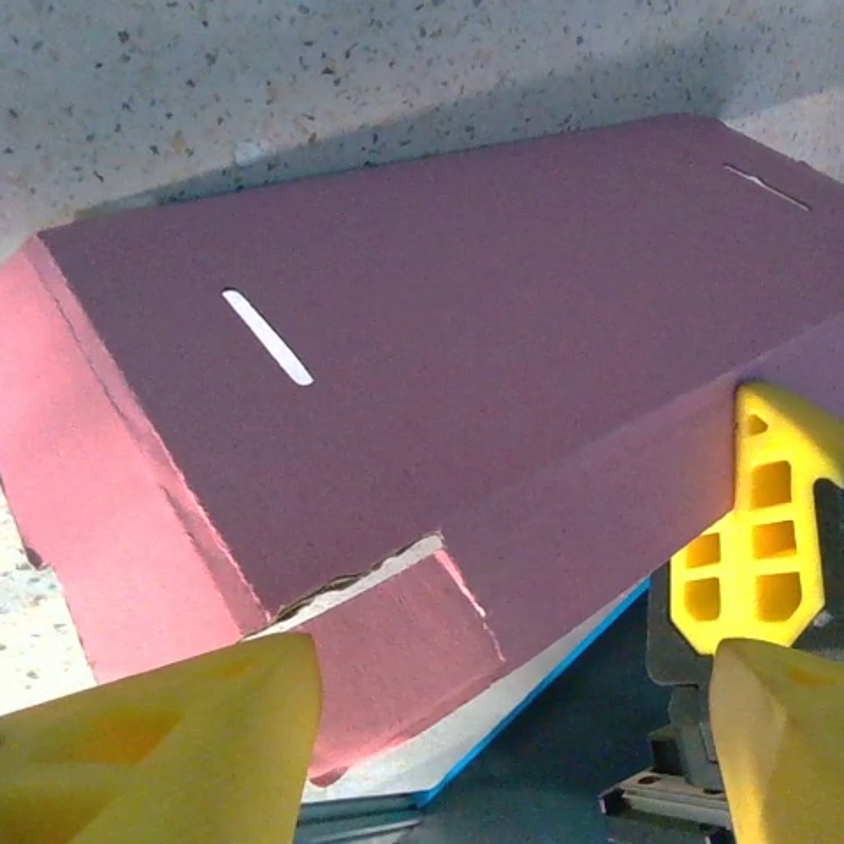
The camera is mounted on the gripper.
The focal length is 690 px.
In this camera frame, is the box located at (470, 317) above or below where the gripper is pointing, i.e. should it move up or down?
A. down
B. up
B.
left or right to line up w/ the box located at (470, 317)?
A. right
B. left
B.
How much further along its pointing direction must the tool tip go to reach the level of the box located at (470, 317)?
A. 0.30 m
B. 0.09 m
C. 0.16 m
B.
